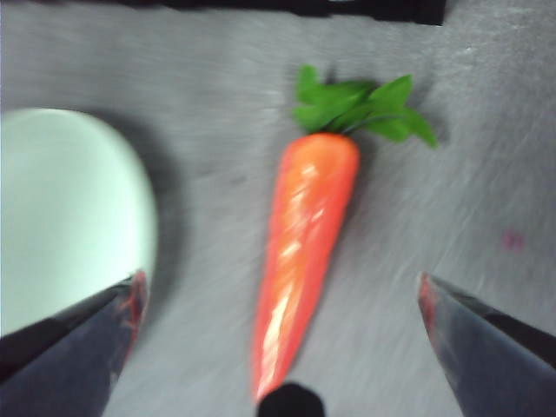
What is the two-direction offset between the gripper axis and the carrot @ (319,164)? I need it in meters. It's 0.018 m to the right and 0.020 m up in the gripper's frame.
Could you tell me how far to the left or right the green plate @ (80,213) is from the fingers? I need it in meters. Something like 0.141 m to the left.
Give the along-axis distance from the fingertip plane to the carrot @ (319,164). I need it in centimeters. 8.0 cm.
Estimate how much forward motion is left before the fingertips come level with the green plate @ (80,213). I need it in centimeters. That'd be 13.8 cm.
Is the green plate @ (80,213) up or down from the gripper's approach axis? You'd move down.
